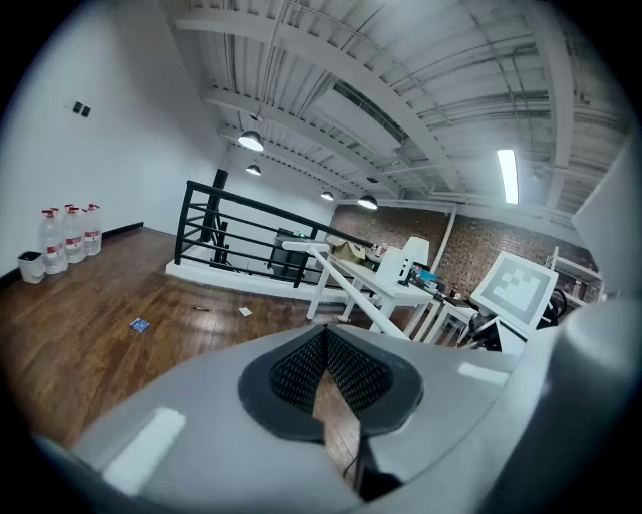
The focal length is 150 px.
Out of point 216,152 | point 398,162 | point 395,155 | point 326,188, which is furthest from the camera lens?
point 326,188

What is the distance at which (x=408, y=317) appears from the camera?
244.0 cm

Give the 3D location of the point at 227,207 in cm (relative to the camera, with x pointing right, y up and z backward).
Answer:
(-353.1, 170.0, -501.2)

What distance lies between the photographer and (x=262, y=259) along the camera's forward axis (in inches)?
64.95

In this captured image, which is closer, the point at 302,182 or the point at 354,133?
the point at 354,133

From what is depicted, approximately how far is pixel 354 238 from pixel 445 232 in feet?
8.953

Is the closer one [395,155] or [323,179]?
[395,155]

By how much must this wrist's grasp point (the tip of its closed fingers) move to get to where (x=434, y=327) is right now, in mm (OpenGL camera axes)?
(959, -590, -928)

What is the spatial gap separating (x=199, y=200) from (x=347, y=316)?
219.58 inches

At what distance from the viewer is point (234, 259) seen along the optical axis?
18.503 ft

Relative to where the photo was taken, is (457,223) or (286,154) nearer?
(457,223)

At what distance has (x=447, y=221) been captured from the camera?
3002 mm

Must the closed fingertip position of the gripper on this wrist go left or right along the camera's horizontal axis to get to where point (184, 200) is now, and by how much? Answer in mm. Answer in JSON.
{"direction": "left", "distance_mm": 1372}

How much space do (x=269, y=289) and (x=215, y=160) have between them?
5.465 m

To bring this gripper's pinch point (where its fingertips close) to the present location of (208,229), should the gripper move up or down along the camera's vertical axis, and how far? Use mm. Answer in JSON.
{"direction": "up", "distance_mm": 293}

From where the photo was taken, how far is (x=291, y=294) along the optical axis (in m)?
1.864

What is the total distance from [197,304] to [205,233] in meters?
1.494

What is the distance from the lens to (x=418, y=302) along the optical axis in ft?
3.095

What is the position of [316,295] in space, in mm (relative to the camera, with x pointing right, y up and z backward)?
(-52, -437, -1502)

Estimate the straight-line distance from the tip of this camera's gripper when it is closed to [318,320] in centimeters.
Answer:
162.5

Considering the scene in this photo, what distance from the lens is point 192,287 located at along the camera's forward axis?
121.8cm

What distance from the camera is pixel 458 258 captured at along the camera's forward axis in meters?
2.626

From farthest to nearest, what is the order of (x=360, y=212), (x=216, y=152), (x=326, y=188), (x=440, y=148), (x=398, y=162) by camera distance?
(x=326, y=188) → (x=360, y=212) → (x=216, y=152) → (x=398, y=162) → (x=440, y=148)

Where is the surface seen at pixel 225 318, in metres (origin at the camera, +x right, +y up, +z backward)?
(-0.802, -0.551, -1.077)

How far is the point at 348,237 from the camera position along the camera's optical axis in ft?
6.492

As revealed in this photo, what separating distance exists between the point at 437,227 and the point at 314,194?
16.858 feet

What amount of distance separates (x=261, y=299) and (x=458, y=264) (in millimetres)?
3787
